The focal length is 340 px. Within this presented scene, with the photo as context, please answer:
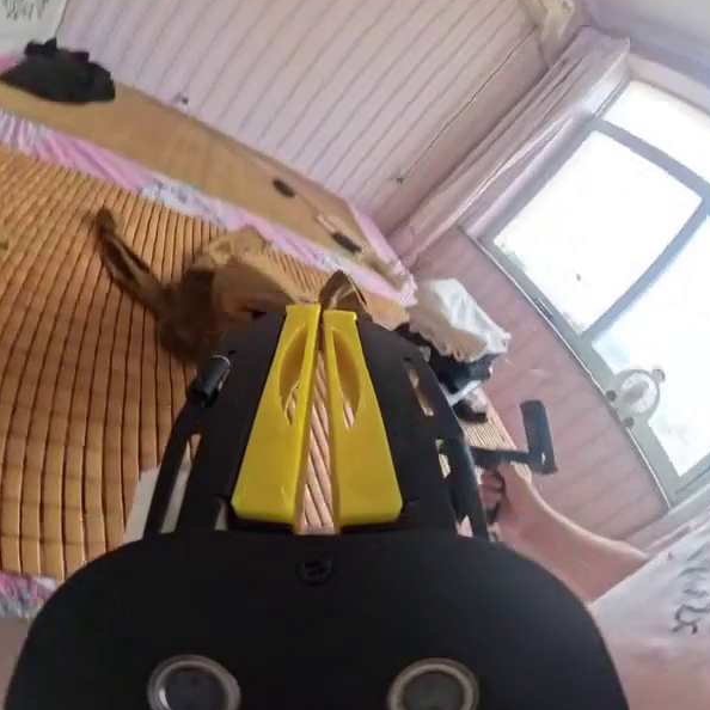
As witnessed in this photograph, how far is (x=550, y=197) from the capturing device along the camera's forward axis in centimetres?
229.2

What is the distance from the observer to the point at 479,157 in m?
2.259

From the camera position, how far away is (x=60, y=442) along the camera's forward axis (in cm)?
32.2

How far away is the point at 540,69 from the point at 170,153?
2.903m

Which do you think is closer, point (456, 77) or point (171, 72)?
point (171, 72)

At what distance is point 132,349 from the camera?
484 mm

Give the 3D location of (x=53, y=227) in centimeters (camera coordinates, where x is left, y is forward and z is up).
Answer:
(61.1, 47.5, 23.6)

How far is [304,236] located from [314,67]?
121.1 cm

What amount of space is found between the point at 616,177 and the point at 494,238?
3.739ft

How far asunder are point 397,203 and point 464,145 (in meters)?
0.747

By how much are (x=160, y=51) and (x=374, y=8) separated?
1.292 meters

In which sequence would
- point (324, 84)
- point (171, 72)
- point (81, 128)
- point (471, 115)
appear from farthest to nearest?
point (471, 115) > point (324, 84) > point (171, 72) > point (81, 128)

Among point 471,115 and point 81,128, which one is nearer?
point 81,128

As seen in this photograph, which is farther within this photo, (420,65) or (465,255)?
(465,255)

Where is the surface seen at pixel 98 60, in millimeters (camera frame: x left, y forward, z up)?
(1389, 1008, 1553)

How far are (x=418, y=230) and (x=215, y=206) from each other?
6.231 ft

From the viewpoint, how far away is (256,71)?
4.703 ft

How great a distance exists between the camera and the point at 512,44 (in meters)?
1.676

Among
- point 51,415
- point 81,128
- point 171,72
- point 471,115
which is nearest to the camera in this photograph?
point 51,415

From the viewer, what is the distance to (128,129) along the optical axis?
0.923m

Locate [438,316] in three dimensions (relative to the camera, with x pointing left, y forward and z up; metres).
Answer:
(-0.262, 1.042, 0.117)

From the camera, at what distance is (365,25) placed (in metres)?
1.386

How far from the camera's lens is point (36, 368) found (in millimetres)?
341
